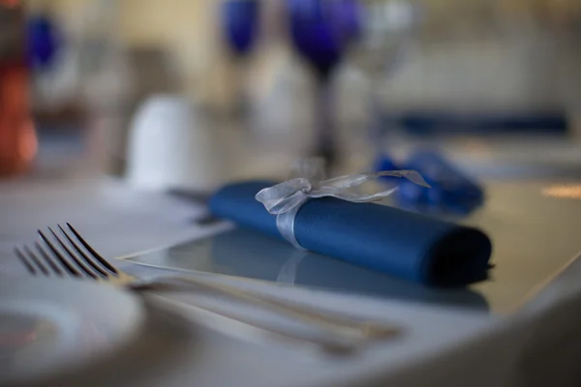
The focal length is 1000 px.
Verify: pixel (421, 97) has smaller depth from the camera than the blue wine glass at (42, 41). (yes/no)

No.

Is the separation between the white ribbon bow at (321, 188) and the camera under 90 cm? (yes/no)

Yes.

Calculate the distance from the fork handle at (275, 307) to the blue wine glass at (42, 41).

Best guess: 942 mm.

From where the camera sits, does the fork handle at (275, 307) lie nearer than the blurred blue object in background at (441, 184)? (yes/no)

Yes.

